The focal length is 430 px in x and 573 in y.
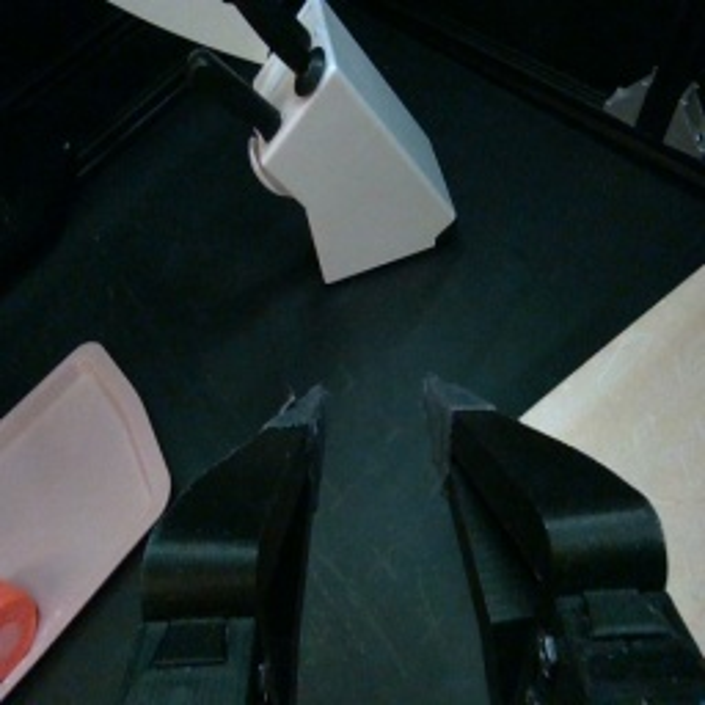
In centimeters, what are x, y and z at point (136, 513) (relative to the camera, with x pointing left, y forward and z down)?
(15.0, 29.5, 8.4)

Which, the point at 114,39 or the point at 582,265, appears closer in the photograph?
the point at 582,265

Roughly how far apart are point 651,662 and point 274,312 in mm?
311

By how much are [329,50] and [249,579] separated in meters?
0.233

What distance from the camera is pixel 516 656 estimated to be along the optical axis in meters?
0.098

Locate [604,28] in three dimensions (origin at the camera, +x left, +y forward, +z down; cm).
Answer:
(-19.6, 33.6, -18.9)

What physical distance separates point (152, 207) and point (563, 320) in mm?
388

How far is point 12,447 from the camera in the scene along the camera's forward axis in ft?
1.113

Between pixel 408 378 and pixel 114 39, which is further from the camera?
pixel 114 39

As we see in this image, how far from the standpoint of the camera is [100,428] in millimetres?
331

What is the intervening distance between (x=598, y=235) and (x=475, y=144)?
126 millimetres

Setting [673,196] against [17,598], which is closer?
[17,598]

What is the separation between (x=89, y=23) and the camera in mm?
572

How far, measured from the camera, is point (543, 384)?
0.281 m

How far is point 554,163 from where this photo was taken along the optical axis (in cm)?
36.5

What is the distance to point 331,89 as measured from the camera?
24.4 cm

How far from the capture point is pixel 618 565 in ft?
0.233

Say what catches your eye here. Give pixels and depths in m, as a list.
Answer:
- table (524, 249): 0.331 m
- holder (353, 161): 0.276 m
